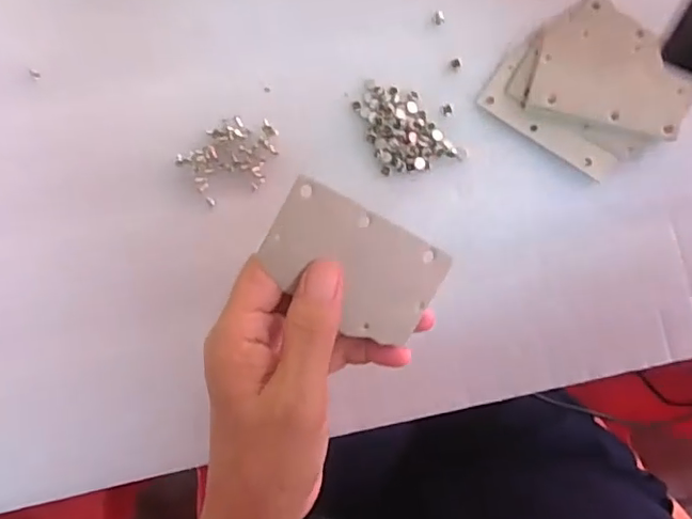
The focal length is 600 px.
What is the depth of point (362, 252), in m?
0.27
